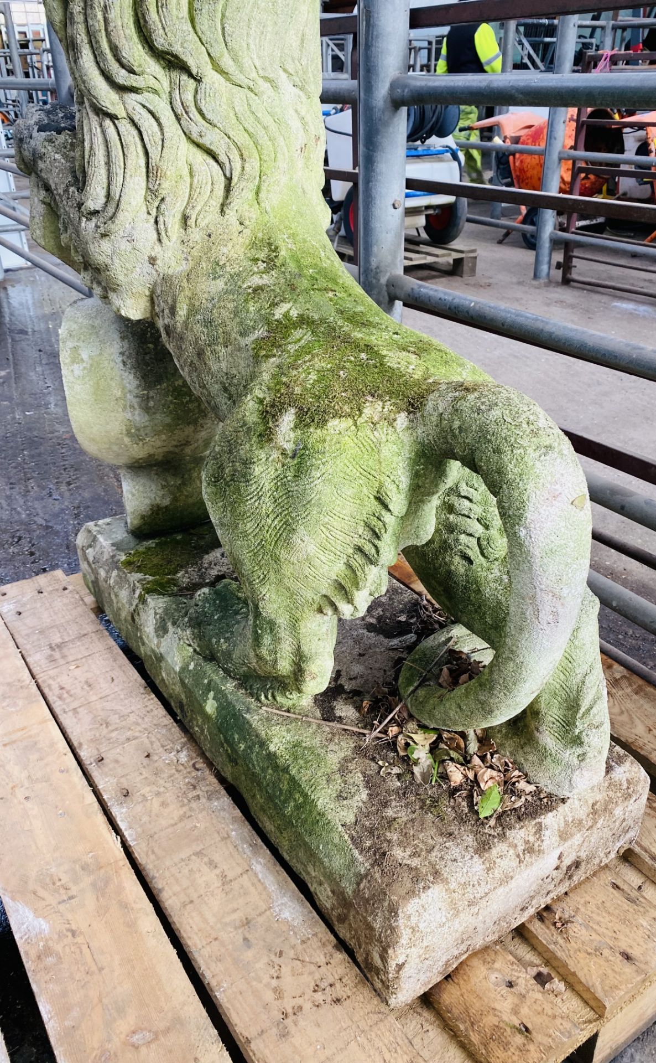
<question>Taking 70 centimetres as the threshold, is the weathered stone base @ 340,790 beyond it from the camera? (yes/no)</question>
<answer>yes</answer>
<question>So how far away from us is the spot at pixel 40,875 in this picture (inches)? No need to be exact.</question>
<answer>roughly 53 inches</answer>
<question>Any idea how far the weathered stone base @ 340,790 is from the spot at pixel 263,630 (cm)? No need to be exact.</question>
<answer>roughly 20 centimetres</answer>
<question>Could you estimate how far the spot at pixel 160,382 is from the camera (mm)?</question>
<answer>roughly 1674 millimetres</answer>
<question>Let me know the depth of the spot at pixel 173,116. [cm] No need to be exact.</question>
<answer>roughly 136 centimetres</answer>
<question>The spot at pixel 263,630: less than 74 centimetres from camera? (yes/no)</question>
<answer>no</answer>
